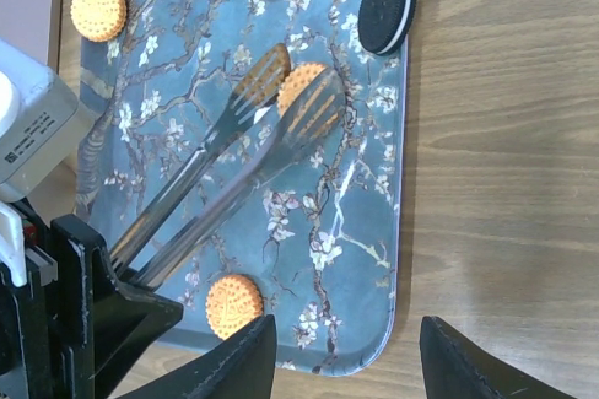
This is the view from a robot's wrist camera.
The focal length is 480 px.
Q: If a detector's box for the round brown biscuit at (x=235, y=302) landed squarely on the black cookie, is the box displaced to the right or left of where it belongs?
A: right
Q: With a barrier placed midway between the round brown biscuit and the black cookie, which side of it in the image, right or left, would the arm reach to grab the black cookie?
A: right
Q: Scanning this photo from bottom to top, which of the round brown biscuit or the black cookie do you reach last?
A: the black cookie
